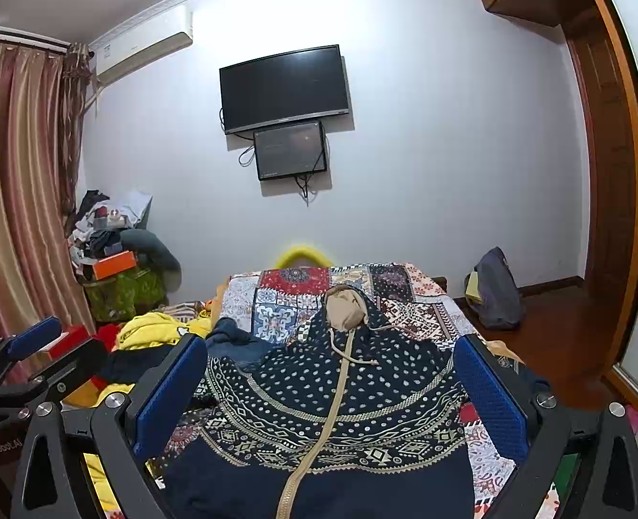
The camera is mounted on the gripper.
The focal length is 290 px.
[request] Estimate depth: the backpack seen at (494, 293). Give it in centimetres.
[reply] The backpack seen at (494, 293) sits about 144.4 centimetres away.
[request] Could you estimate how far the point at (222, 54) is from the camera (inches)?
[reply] The point at (222, 54) sits about 56.2 inches away.
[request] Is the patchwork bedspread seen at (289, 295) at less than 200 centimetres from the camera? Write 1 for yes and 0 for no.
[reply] 1
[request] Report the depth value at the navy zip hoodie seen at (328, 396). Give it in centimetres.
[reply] That's 49.4 centimetres.
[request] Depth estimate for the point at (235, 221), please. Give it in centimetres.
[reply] That's 172.4 centimetres.
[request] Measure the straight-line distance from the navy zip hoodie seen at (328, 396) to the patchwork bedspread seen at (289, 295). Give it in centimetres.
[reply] My estimate is 47.5 centimetres.
